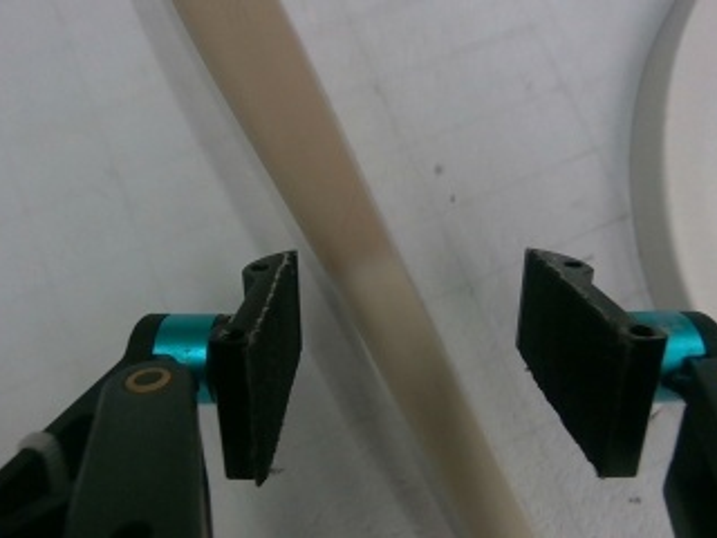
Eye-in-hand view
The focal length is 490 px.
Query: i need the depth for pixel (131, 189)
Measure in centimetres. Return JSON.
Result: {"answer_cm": 11.8}
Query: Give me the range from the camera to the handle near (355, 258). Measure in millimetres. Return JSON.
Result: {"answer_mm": 116}
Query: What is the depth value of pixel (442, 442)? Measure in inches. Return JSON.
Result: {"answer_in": 4.3}
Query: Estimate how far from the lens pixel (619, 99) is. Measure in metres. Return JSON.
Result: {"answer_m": 0.128}
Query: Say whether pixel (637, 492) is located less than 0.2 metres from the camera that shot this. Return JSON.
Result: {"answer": true}
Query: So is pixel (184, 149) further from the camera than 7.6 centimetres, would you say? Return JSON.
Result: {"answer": true}
